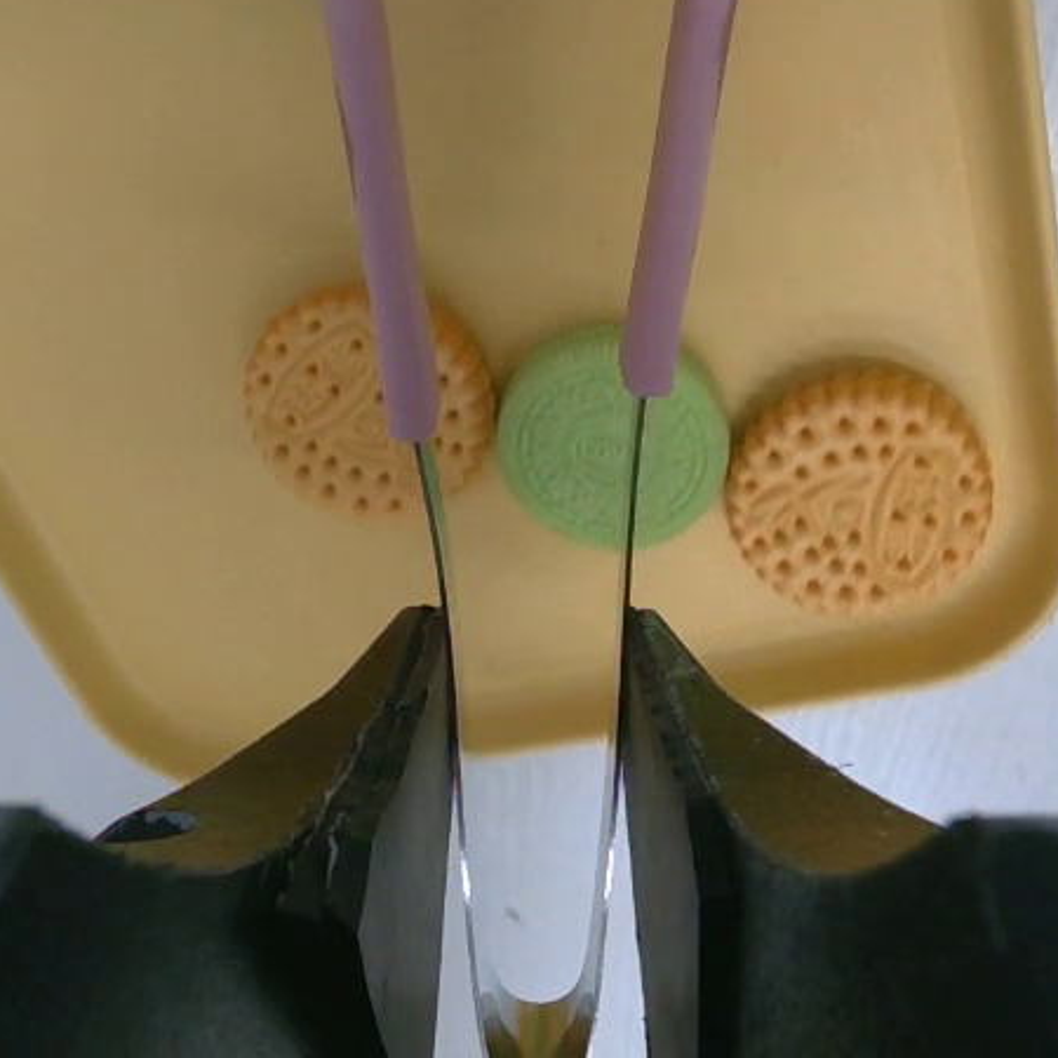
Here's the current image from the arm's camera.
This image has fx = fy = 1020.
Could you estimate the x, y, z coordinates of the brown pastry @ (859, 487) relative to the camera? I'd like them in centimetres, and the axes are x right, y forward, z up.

(5.6, 18.8, 0.3)

